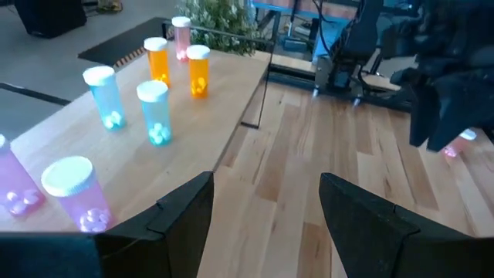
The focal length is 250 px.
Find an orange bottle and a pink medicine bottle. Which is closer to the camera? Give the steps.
Orange bottle: at (197, 51), depth ≈ 29.7 cm
Pink medicine bottle: at (23, 198), depth ≈ 18.8 cm
Depths: 18.8 < 29.7
Closer: pink medicine bottle
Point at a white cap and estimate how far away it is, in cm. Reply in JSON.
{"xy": [67, 177], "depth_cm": 14.7}
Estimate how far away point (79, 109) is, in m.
0.290
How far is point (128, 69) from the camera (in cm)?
37.1
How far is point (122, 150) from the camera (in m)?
0.248
